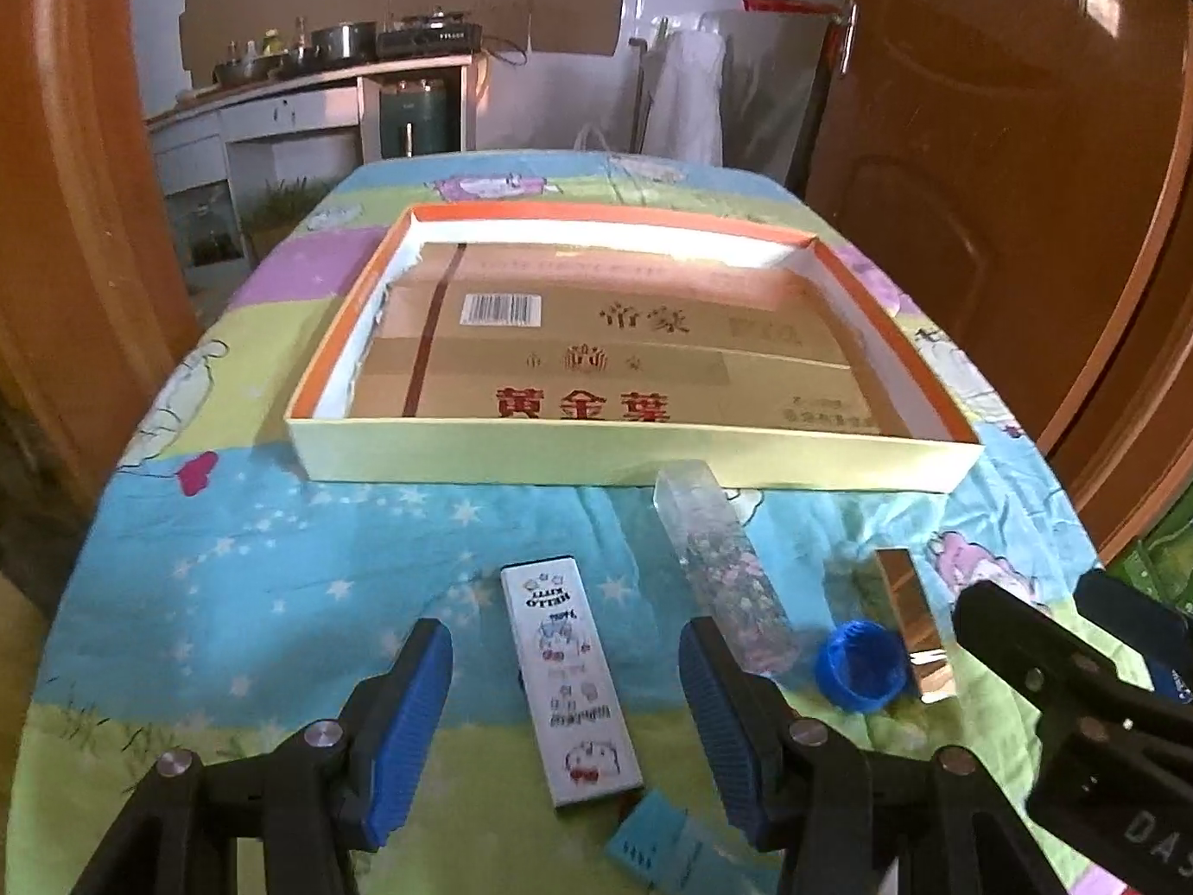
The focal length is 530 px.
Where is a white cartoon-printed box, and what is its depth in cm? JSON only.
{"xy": [572, 684], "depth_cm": 14.3}
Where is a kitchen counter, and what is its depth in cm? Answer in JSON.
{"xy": [314, 82], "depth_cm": 109.2}
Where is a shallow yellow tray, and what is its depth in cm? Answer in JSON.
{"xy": [626, 455], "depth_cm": 18.9}
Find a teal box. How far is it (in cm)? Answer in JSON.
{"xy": [691, 861], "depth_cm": 11.0}
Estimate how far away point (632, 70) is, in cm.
155.7
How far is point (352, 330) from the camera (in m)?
0.233
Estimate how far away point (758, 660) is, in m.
0.141
